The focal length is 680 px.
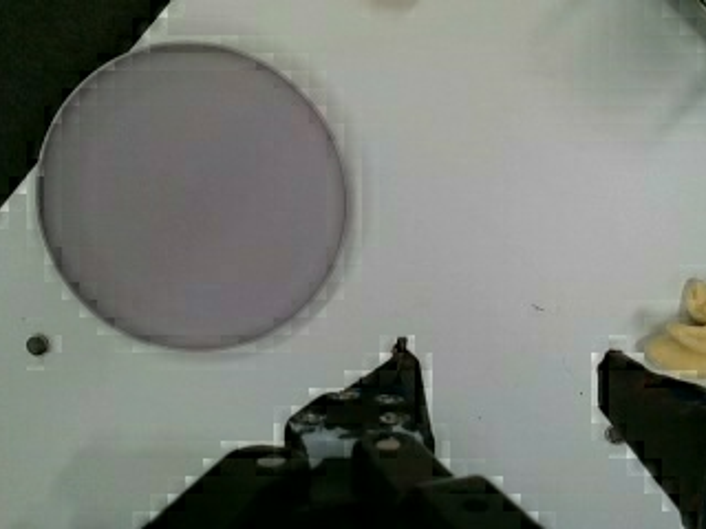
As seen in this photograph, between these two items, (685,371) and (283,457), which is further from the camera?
(685,371)

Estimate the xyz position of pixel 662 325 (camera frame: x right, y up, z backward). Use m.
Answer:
(0.240, -0.047, -0.517)

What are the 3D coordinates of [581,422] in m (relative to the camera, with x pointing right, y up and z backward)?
(0.174, -0.120, -0.512)

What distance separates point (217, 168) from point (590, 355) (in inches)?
12.39

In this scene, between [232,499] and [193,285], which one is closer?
[232,499]

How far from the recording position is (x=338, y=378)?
20.51 inches

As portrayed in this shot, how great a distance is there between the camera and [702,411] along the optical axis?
0.418 feet

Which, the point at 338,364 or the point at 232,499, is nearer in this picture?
the point at 232,499

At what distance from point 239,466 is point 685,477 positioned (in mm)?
88

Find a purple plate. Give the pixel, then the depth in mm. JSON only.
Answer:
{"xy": [193, 192], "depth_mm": 502}

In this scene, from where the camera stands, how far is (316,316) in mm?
523

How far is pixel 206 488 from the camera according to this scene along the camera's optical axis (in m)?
0.098

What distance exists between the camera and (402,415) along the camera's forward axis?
0.125 metres

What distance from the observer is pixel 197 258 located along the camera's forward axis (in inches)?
19.80

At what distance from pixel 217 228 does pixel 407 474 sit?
1.379 feet

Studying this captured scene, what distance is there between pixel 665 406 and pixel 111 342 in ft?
1.523

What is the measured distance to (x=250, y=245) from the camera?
1.650ft

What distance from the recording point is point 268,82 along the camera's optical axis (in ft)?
1.652
